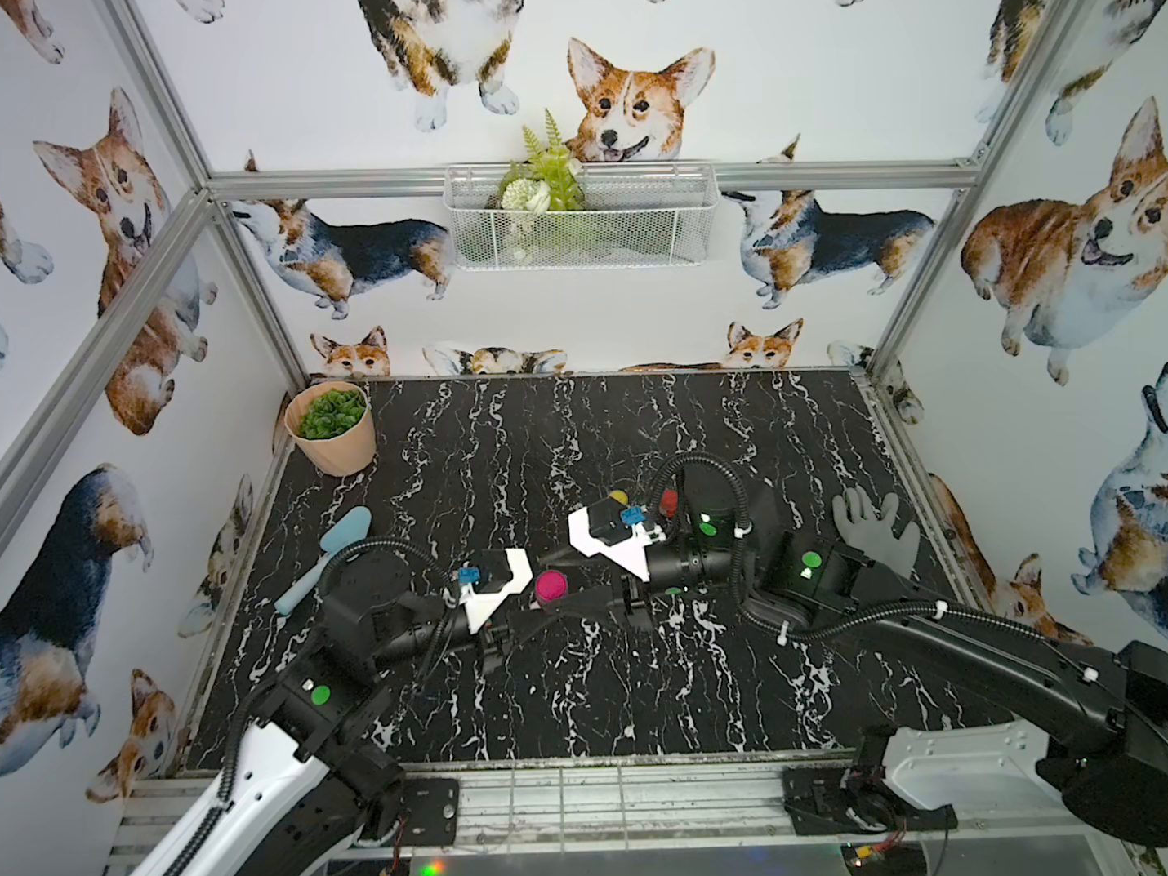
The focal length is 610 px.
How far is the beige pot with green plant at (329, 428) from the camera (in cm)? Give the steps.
Endpoints: (322, 378), (336, 477)
True size ~ 17.6 cm
Size in pixels = sqrt((336 - 322)**2 + (477 - 378)**2) = 100 px
Depth = focal length * true size / size in pixels = 610 * 17.6 / 100 = 107.4 cm
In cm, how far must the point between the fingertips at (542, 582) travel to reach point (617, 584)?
8.9
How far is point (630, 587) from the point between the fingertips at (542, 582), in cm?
9.7
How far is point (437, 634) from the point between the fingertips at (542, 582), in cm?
11.1
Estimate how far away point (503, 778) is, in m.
0.787
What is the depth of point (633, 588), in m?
0.551
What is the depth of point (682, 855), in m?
0.733
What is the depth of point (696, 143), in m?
0.934
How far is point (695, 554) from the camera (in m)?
0.558
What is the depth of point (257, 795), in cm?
46.8
